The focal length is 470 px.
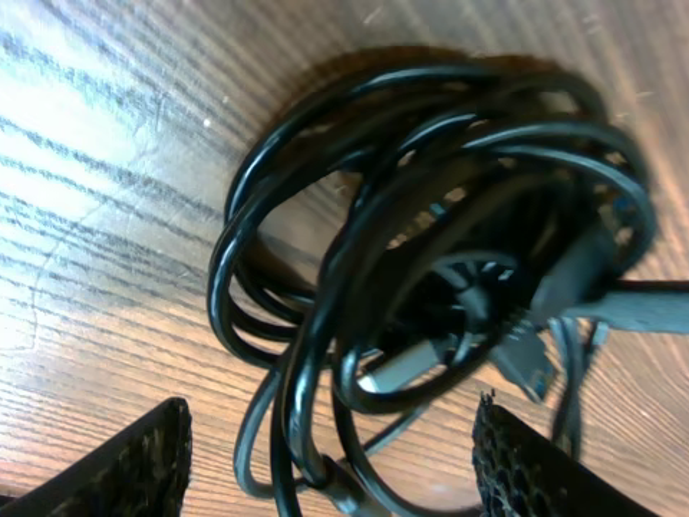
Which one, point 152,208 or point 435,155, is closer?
point 435,155

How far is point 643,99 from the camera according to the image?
11.7 cm

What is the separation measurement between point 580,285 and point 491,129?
4.7 centimetres

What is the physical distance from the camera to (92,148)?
0.347 feet

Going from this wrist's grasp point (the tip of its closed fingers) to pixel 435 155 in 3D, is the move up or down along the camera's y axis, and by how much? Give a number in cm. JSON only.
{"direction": "up", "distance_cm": 5.2}

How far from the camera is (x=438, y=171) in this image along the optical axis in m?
0.081

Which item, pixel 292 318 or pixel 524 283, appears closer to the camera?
pixel 524 283

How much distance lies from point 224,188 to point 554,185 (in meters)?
0.077

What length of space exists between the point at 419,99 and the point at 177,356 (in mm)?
116

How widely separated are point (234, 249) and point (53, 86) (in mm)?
50

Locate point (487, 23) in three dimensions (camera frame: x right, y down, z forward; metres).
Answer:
(0.031, -0.050, 0.100)

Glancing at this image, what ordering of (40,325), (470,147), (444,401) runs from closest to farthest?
(470,147)
(40,325)
(444,401)

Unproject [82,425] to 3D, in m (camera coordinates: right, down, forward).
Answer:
(-0.102, 0.065, 0.179)

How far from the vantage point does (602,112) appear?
0.378 ft

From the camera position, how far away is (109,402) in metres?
0.171

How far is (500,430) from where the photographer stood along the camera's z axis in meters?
0.082

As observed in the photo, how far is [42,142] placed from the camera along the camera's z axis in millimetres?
103

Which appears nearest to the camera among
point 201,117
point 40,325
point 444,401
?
point 201,117

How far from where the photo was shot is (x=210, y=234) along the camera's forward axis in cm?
12.7

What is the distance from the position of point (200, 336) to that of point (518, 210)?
107 mm

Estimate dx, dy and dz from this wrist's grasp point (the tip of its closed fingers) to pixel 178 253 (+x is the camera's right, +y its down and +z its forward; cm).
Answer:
(-4.4, -3.5, 3.4)

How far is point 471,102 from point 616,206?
40 mm

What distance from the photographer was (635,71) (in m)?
0.112

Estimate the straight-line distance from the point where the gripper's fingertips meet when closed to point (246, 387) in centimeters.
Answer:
9.0

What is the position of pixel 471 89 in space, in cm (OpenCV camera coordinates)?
(2.8, -3.7, 10.4)

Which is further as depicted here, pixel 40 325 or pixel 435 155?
pixel 40 325

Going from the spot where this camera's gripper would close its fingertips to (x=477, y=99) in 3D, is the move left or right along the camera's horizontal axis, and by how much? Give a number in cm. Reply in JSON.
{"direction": "right", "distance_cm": 3.0}
